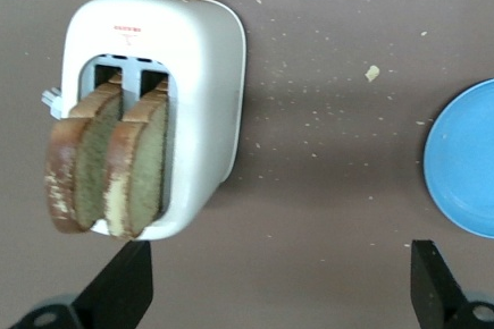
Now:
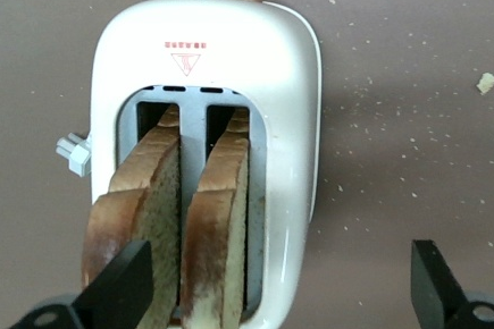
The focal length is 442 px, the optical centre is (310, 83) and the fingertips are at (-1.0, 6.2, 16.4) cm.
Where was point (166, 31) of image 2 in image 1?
[115, 18]
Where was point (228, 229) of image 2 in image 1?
[137, 143]
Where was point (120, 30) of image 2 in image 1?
[85, 15]
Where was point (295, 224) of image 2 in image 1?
[199, 156]
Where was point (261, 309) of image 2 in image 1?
[169, 211]
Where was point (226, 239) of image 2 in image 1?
[134, 149]
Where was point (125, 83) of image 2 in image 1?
[86, 51]
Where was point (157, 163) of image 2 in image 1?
[101, 104]
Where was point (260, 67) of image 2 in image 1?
[177, 47]
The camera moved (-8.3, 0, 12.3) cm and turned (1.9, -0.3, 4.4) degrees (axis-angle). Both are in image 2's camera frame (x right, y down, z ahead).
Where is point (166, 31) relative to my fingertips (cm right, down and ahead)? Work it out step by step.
In image 1: (115, 18)
Lens distortion: small
Corrected for the turn = (115, 18) rotated by (-1.9, 0.3, -4.4) degrees = (115, 48)
Shift in x = 115 - 166 = -51 px
Pixels from centre = 115 - 310 = -195 px
Depth = (focal length * move right - pixels from centre * move ahead) / shift = (442 * (-8.3) - (-195) * 12.3) / (-51) = (-3668.6 - (-2398.5)) / (-51) = -1270.1 / (-51) = 24.9 cm
Right of the camera = (x - centre x) * depth / focal length = (166 - 310) * 24.9 / 442 = -8.1 cm
Down from the camera = (y - centre y) * depth / focal length = (31 - 83) * 24.9 / 442 = -2.9 cm
From the fingertips = (right, down, depth) - fingertips = (-8.1, -2.9, 24.9) - (-1.0, 6.2, 16.4) = (-7.1, -9.1, 8.5) cm
Would closing now pinch that exact spot? no
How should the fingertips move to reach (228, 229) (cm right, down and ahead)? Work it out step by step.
In image 1: (137, 143)
Lens distortion: small
Corrected for the turn = (137, 143) rotated by (-1.9, 0.3, -4.4) degrees = (144, 171)
Shift in x = 144 - 228 = -84 px
Pixels from centre = 144 - 310 = -166 px
Depth = (focal length * move right - pixels from centre * move ahead) / shift = (442 * (-8.3) - (-166) * 12.3) / (-84) = (-3668.6 - (-2041.8)) / (-84) = -1626.8 / (-84) = 19.4 cm
Right of the camera = (x - centre x) * depth / focal length = (228 - 310) * 19.4 / 442 = -3.6 cm
Down from the camera = (y - centre y) * depth / focal length = (229 - 83) * 19.4 / 442 = 6.4 cm
From the fingertips = (right, down, depth) - fingertips = (-3.6, 6.4, 19.4) - (-1.0, 6.2, 16.4) = (-2.6, 0.2, 3.0) cm
Would closing now pinch that exact spot? no
